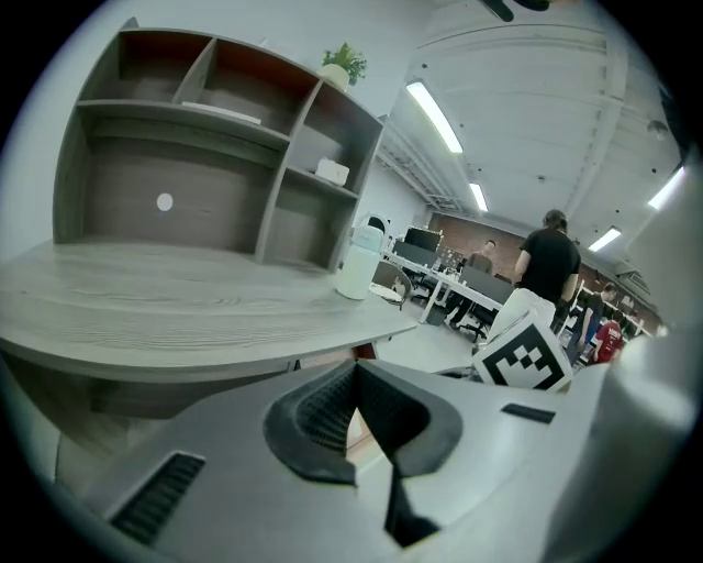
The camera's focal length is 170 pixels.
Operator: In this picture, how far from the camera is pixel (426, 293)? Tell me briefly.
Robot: Along the camera's viewing axis, pixel (426, 293) is 372.7 cm out.
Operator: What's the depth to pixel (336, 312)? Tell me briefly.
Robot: From where the picture was taken, pixel (336, 312) is about 31.6 cm away.
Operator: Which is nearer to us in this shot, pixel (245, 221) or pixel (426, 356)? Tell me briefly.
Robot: Comparing how far pixel (245, 221) and pixel (426, 356) are from the camera, the nearer is pixel (245, 221).
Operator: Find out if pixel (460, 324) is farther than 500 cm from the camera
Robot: no
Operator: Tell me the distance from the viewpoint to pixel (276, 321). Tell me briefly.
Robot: Pixel (276, 321) has a depth from the camera of 22.7 cm.
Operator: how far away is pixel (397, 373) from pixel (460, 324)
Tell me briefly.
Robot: The direct distance between pixel (460, 324) and pixel (397, 373) works out to 313.1 cm.
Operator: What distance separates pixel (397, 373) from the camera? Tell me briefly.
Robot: The camera is separated from pixel (397, 373) by 8.4 cm.
